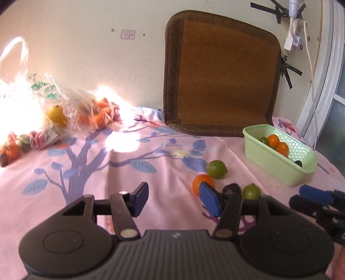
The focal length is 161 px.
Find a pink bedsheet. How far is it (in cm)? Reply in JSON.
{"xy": [108, 176], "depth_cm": 19.2}
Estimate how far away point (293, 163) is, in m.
0.214
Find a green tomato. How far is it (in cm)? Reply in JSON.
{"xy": [216, 169], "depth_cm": 23.3}
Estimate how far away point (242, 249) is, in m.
0.049
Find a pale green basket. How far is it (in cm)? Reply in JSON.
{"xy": [278, 170], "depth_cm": 25.1}
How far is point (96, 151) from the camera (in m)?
0.248
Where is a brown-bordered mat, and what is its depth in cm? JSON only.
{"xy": [222, 75], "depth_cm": 39.6}
